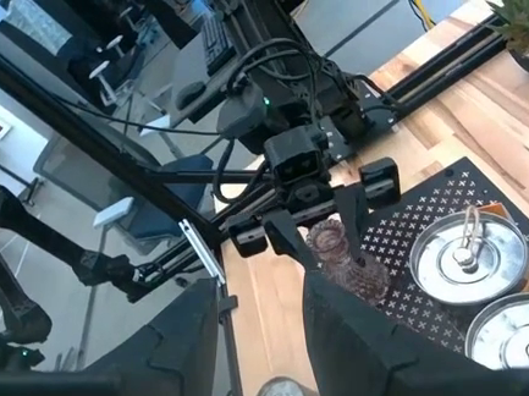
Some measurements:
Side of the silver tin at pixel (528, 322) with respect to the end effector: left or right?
right
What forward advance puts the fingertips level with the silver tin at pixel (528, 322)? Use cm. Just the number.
10.7
